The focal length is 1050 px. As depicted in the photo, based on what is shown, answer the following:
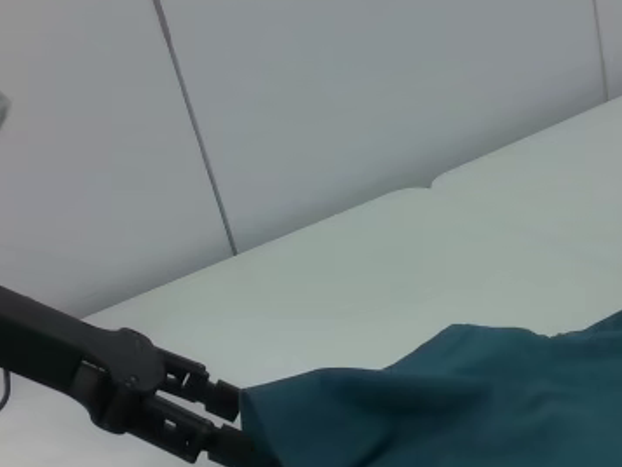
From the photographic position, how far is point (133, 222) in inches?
34.49

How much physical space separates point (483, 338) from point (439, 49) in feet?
1.233

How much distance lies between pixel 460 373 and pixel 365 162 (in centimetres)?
36.7

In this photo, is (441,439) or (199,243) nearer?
(441,439)

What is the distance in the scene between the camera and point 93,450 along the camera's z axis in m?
0.663

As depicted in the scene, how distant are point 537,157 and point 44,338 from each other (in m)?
0.518

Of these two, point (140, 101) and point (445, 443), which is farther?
point (140, 101)

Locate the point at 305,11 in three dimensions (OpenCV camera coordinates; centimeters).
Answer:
(-0.4, -18.2, 87.0)

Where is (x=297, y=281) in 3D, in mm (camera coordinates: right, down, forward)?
(-11, 37, 804)

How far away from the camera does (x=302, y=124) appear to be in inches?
35.48

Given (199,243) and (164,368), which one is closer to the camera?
(164,368)

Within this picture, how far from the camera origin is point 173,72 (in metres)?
0.849

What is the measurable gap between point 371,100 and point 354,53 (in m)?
0.045

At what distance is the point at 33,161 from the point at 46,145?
0.61 inches

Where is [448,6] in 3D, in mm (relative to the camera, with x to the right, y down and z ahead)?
(119, -196, 914)

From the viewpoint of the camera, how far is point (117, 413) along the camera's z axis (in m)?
0.539

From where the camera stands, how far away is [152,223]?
0.882 metres

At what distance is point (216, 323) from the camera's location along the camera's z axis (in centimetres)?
77.5

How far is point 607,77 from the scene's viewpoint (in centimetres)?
99.6

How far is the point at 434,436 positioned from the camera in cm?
56.4

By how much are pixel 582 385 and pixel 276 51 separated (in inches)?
16.63
